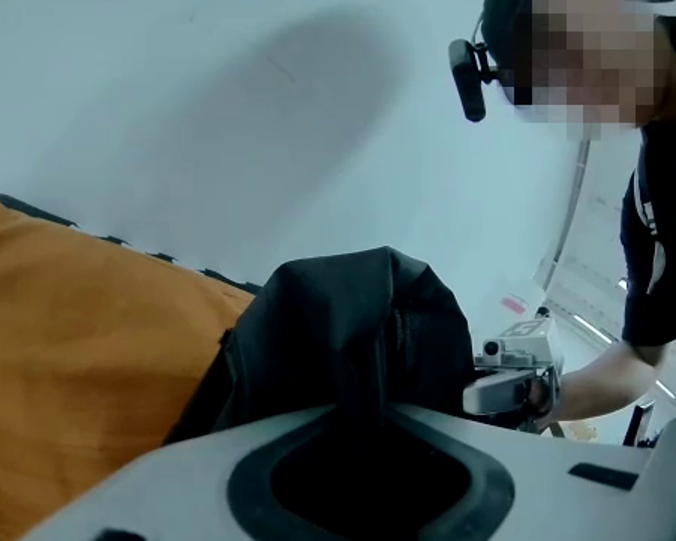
<question>Point <315, 242> is how far from point <345, 95>, in inches?</question>
<answer>9.6 inches</answer>
<question>Guess how far point <314, 189> is from the lens. Answer in inches.</question>
<answer>14.0 inches</answer>
<question>Please compute the straight-line distance between point <354, 243> and point <314, 189>. Answer in inches.</question>
<answer>5.6 inches</answer>
<question>At what distance from the camera does point <345, 95> appear, in inches?</question>
<answer>12.0 inches</answer>
<question>Measure point <221, 173> to point <358, 227>, straight line. Answer in inches.</question>
<answer>10.2 inches</answer>
<question>What's the distance from my viewpoint to point <315, 242>, in inches?</question>
<answer>15.8 inches</answer>
<question>Less than 20 inches from the camera: is that where point <221, 173> is? (yes/no)</question>
<answer>yes</answer>
<question>How much more depth does point <354, 243> have than point <233, 102>, in inches?</question>
<answer>8.5 inches</answer>
